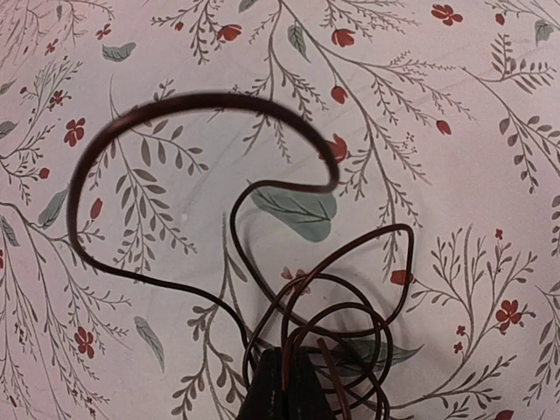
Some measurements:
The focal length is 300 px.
Input: Which of the two, point (x=283, y=388) or point (x=150, y=246), is further from the camera?
Output: point (x=150, y=246)
Input: Along the viewing direction, how far away is point (x=75, y=304) in inches?
Output: 4.4
Input: What's the range from the camera to point (x=310, y=220) in inches?
Output: 4.1
Input: In this picture, how far from the camera is point (x=313, y=344) in inches?
Output: 3.8
Input: What's the depth of point (x=94, y=228) in this frame in inches?
Output: 4.5
Input: What's the z-distance of point (x=215, y=149) from the camera in inches?
Output: 4.5
